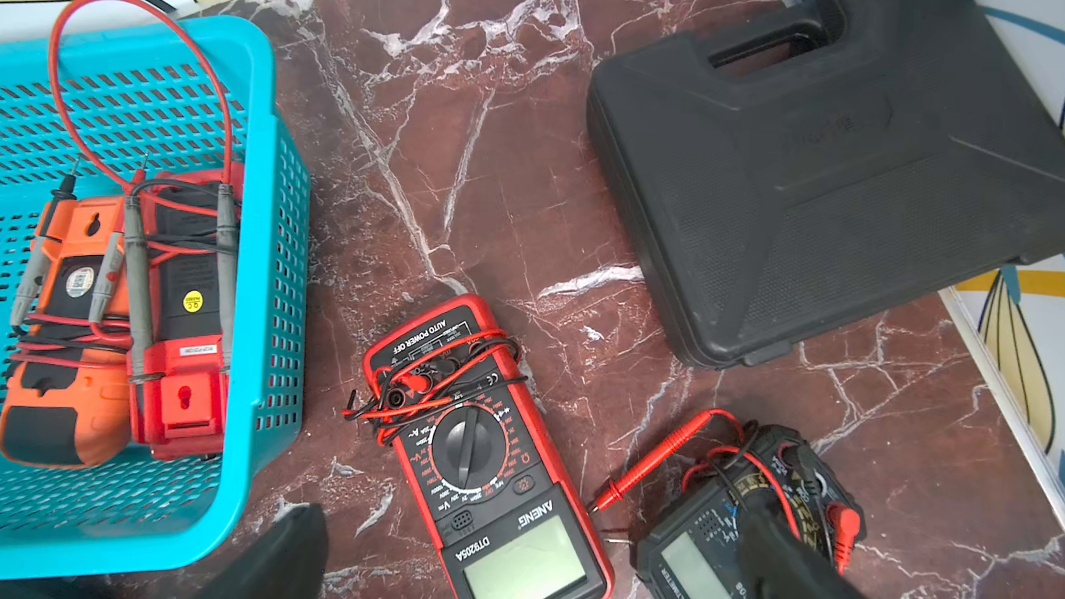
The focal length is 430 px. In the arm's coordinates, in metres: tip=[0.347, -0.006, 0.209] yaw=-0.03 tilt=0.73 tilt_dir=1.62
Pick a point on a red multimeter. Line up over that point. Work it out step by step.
Red multimeter: pixel (492, 477)
Going straight down, the gripper lands at: (545, 455)
Gap right in the image ≈ -0.032 m
Gap up in the image ≈ -0.011 m
Image right, in the arm's axes = (cos(yaw), sin(yaw)) = (cos(-0.03), sin(-0.03)) = (1.000, -0.030)
Image up, in the arm's axes = (-sin(yaw), cos(yaw)) = (0.030, 1.000)
Move = gap right × image right + gap up × image up = -0.032 × (1.000, -0.030) + (-0.011) × (0.030, 1.000) = (-0.032, -0.010) m
New position = tip + move = (0.347, -0.006) + (-0.032, -0.010) = (0.315, -0.016) m
Distance to move = √((-0.032)² + (-0.010)²) = 0.034 m
Lined up already (within 0.02 m)? 0.034 ≥ 0.02, so no
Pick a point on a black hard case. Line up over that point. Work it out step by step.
Black hard case: pixel (836, 160)
Going straight down, the gripper lands at: (545, 455)
Gap right in the image ≈ 0.165 m
Gap up in the image ≈ 0.152 m
Image right, in the arm's axes = (cos(yaw), sin(yaw)) = (cos(-0.03), sin(-0.03)) = (1.000, -0.030)
Image up, in the arm's axes = (-sin(yaw), cos(yaw)) = (0.030, 1.000)
Move = gap right × image right + gap up × image up = 0.165 × (1.000, -0.030) + 0.152 × (0.030, 1.000) = (0.170, 0.147) m
New position = tip + move = (0.347, -0.006) + (0.170, 0.147) = (0.517, 0.141) m
Distance to move = √(0.170² + 0.147²) = 0.225 m
Lined up already (within 0.02 m)? 0.225 ≥ 0.02, so no
